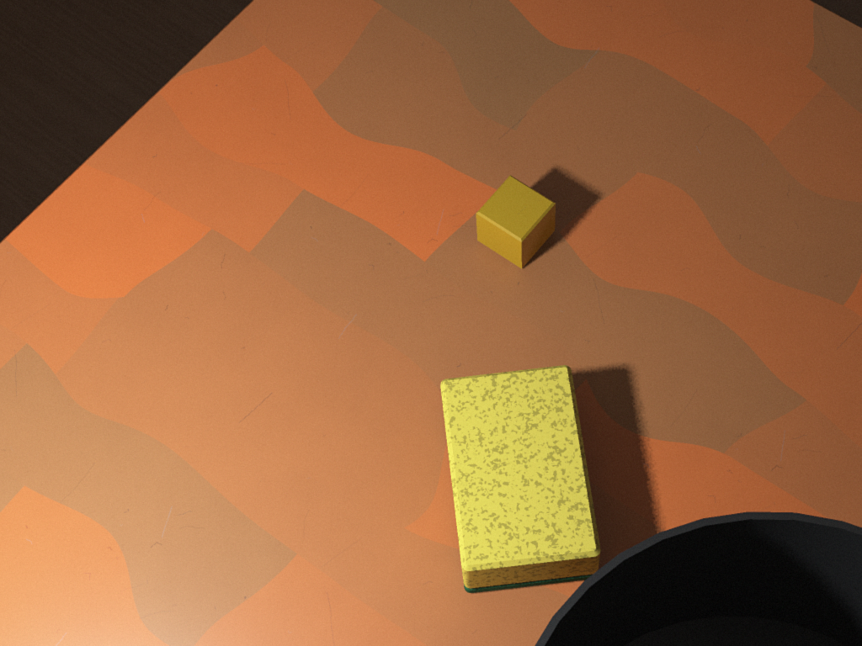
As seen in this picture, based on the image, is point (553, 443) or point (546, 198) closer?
point (553, 443)

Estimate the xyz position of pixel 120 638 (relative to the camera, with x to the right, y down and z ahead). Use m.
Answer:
(-0.138, 0.141, 0.695)

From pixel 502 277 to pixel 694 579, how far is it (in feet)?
0.66

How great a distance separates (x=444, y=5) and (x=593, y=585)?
0.39m

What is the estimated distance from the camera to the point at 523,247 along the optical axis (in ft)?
2.48

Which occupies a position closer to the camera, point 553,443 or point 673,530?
point 673,530

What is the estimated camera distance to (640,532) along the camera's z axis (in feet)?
2.31

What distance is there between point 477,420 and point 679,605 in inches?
4.73

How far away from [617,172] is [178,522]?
28.2 centimetres

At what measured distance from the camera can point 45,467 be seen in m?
0.74

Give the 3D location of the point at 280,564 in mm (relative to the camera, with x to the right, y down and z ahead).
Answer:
(-68, 110, 707)

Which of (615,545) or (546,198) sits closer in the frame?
(615,545)

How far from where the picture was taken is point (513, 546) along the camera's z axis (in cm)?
67.0

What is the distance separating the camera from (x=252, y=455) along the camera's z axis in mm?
733

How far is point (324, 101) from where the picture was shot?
2.714 ft

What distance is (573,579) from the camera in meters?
0.69

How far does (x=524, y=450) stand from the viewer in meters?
0.69
